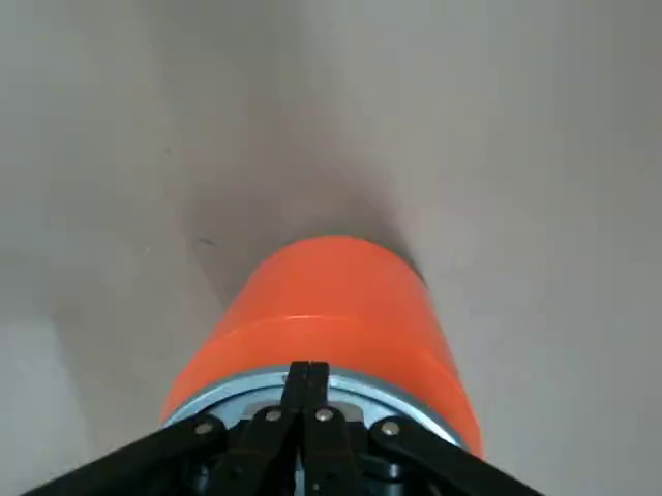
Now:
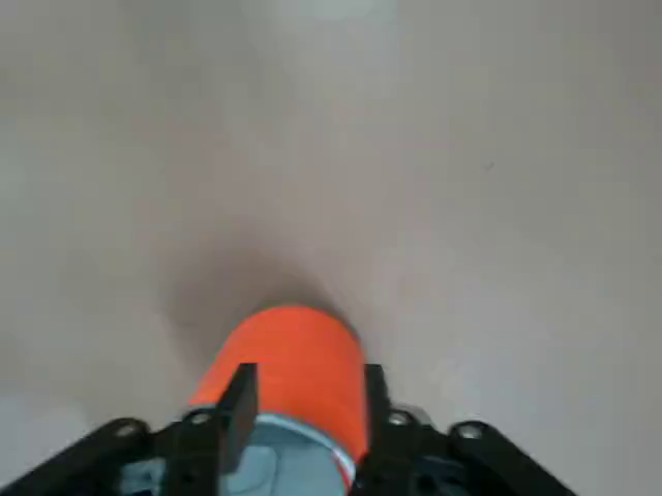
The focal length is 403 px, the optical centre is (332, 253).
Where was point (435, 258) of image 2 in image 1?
[582, 199]
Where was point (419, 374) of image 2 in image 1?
[510, 353]
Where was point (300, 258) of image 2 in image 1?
[392, 161]
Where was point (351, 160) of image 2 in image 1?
[505, 24]
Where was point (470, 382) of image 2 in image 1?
[573, 377]
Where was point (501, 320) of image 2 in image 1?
[643, 303]
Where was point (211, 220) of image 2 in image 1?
[277, 78]
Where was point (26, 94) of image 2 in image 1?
out of view
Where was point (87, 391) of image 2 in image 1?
[62, 290]
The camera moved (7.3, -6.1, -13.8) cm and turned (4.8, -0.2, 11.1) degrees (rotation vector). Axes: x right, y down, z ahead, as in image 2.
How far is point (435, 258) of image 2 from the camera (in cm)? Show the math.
Same point in image 1: (582, 199)
Lens distortion: small
Without the rotation = (582, 199) rotated by (-4.8, 0.2, -11.1) degrees = (569, 186)
Parallax in x = 569 - 435 = 134 px
Pixels from centre = 569 - 332 = 237 px
Depth = (focal length · move right - pixels from centre · move ahead) / parallax = (403 · 7.3 - 237 · (-13.8)) / 134 = (2941.9 - (-3270.6)) / 134 = 6212.5 / 134 = 46.4 cm
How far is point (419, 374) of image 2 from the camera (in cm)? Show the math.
Same point in image 1: (510, 353)
Lens distortion: small
Without the rotation = (510, 353) rotated by (-4.8, 0.2, -11.1) degrees = (535, 352)
Parallax in x = 535 - 419 = 116 px
Pixels from centre = 535 - 332 = 203 px
Depth = (focal length · move right - pixels from centre · move ahead) / parallax = (403 · 7.3 - 203 · (-13.8)) / 116 = (2941.9 - (-2801.4)) / 116 = 5743.3 / 116 = 49.5 cm
